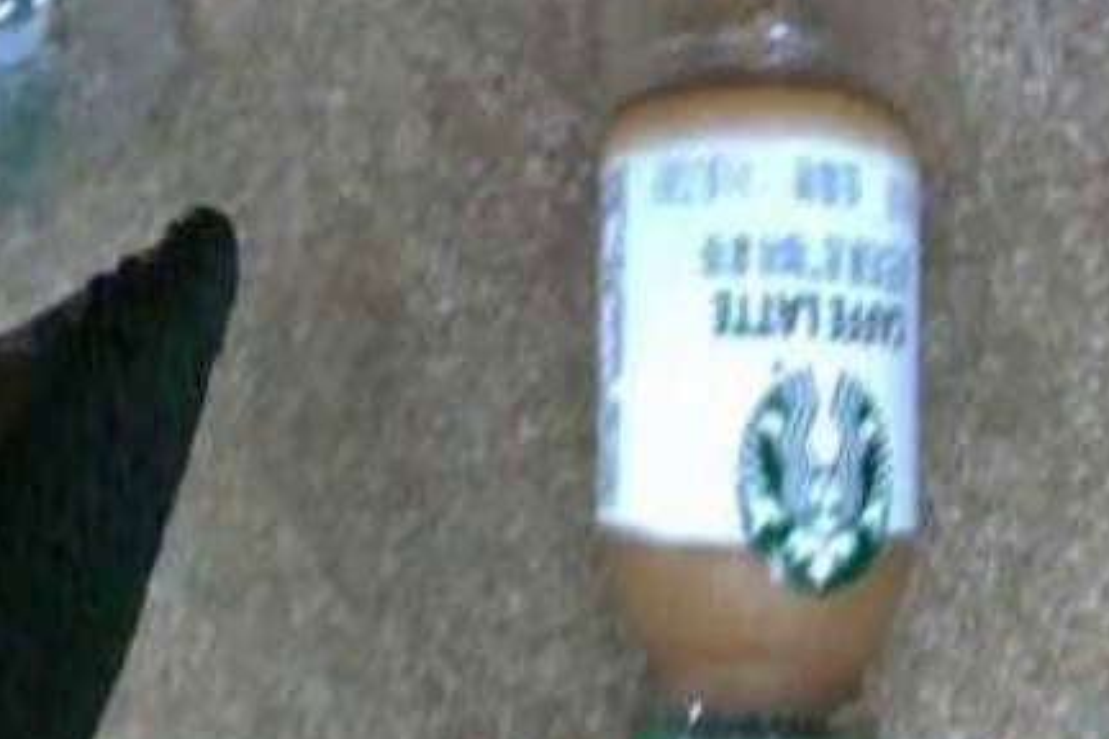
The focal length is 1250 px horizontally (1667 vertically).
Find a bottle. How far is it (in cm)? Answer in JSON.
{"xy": [763, 173], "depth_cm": 18.8}
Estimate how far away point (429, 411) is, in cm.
23.4
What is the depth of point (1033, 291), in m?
0.240
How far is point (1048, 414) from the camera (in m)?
0.237
